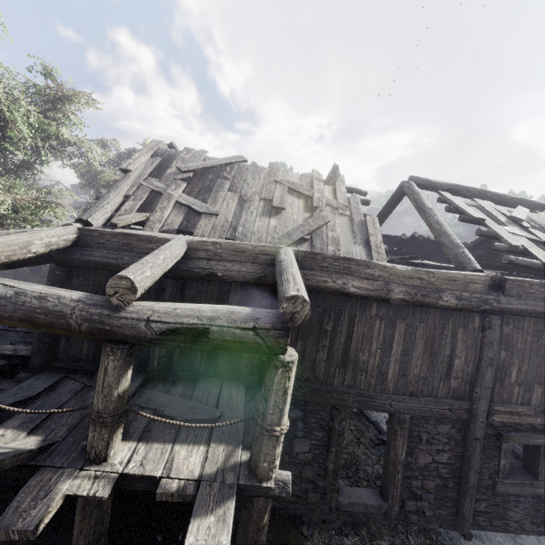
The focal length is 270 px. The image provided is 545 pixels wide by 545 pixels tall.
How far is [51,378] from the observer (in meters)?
5.40

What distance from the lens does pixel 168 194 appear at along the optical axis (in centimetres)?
744

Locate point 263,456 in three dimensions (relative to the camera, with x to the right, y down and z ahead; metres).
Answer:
(-0.12, 2.56, 3.79)

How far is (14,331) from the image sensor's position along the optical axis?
7445 millimetres

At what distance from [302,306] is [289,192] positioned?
231 inches

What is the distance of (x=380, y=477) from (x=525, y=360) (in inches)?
214

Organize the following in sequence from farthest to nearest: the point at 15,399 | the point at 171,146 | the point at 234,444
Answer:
the point at 171,146 → the point at 15,399 → the point at 234,444

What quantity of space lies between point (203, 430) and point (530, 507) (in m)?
8.08

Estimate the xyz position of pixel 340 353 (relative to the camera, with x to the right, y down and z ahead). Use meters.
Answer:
(1.50, 1.80, 6.05)

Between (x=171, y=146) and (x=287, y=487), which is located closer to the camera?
(x=287, y=487)

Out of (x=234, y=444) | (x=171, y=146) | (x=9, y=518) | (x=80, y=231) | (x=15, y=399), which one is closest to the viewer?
(x=9, y=518)

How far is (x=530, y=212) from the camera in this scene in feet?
31.8

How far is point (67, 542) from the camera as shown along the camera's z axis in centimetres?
495

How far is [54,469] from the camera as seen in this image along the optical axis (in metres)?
3.58

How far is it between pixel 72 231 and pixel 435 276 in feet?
25.1

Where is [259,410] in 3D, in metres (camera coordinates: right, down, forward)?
(-0.19, 1.96, 3.87)

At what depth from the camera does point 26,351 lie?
244 inches

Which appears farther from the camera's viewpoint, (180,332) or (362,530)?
(362,530)

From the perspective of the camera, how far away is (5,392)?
479cm

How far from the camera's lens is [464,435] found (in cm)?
626

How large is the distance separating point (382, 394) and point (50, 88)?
1382cm

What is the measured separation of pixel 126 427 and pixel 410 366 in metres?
5.76

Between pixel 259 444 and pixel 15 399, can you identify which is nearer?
pixel 259 444
